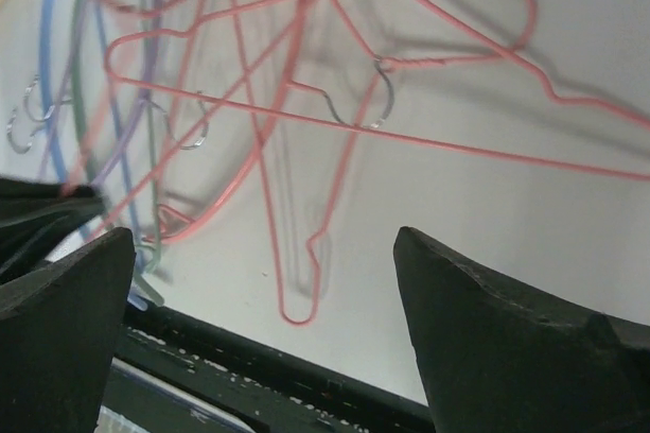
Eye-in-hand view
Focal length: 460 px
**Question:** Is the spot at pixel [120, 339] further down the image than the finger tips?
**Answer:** Yes.

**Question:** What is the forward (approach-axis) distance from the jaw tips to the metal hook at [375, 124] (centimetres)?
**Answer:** Estimated 17.4 centimetres.

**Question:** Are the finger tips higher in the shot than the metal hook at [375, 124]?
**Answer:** No.

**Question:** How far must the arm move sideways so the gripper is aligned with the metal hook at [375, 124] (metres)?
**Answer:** Approximately 0.084 metres right.

